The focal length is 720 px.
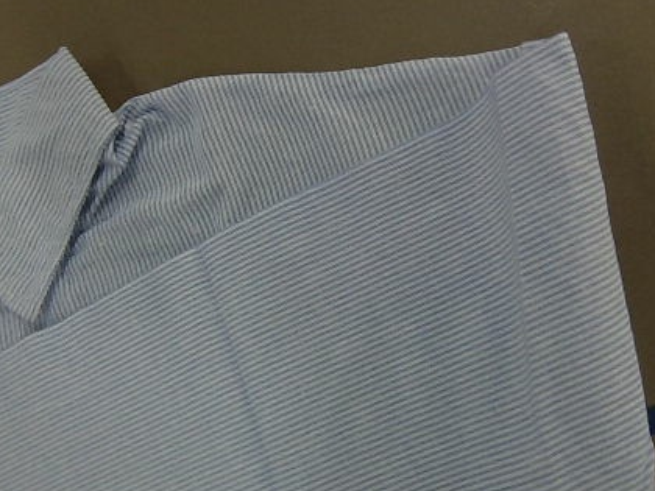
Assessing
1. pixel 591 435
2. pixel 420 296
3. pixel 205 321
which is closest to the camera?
pixel 591 435

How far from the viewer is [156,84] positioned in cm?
32.7

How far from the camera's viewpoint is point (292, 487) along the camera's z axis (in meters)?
0.291

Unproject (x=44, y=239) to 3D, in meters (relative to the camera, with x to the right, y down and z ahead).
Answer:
(-0.129, -0.003, 0.332)

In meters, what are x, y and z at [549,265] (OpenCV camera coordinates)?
(0.080, 0.007, 0.258)

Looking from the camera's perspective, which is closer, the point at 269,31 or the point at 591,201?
the point at 591,201

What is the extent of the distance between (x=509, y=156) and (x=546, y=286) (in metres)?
0.050

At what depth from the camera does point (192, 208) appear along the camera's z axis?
0.311m

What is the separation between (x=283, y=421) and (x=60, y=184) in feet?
0.481

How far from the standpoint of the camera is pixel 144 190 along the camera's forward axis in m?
0.325

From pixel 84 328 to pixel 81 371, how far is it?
0.77 inches

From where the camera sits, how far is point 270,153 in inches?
12.14

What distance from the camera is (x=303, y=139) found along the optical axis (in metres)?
0.304

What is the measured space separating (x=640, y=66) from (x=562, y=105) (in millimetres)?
38

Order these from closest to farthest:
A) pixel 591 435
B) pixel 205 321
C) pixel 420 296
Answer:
1. pixel 591 435
2. pixel 420 296
3. pixel 205 321

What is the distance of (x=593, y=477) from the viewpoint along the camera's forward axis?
0.250m

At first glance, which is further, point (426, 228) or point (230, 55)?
point (230, 55)

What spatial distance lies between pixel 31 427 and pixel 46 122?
138mm

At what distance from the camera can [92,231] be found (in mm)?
325

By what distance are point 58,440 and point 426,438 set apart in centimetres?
16.6

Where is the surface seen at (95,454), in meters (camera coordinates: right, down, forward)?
(-0.102, 0.092, 0.317)

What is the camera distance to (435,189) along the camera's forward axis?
28.4 centimetres

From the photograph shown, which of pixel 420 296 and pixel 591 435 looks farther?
pixel 420 296
